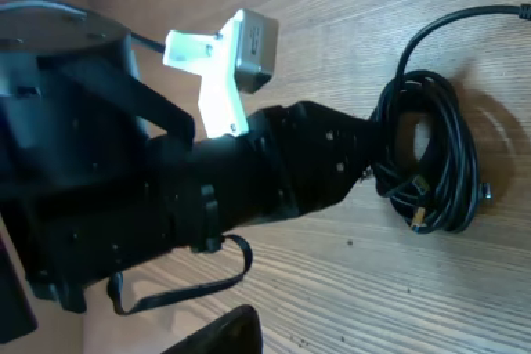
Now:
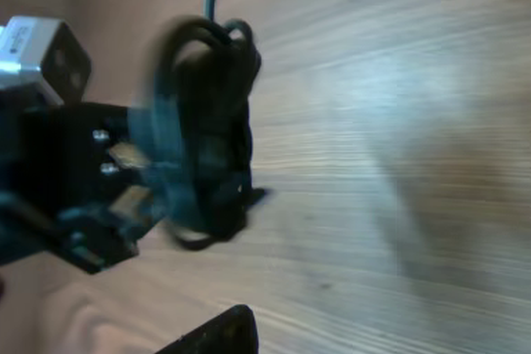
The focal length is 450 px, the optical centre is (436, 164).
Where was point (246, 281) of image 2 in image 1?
[272, 239]
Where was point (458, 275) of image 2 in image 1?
[484, 231]
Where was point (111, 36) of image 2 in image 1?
out of view
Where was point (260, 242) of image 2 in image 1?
hidden
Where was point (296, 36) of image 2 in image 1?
out of view
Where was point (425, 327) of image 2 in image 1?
[450, 282]
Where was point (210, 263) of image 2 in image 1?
hidden
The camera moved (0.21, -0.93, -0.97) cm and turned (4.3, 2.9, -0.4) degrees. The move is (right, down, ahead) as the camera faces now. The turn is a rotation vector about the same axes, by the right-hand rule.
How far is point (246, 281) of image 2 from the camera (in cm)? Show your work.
Match in image 1: (272, 239)
Lens distortion: small
Corrected for the turn = (272, 239) rotated by (-4.3, -2.9, 0.4) degrees = (242, 275)
Shift in y = 275 - 281 = -6 px, too small to triangulate
Depth by eye ≈ 46.2 cm
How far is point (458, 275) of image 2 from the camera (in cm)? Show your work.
Match in image 1: (484, 231)
Lens distortion: small
Corrected for the turn = (484, 231) rotated by (-4.3, -2.9, 0.4) degrees = (461, 266)
Shift in y = 266 - 275 = -9 px, too small to triangulate
Depth by eye ≈ 33.0 cm
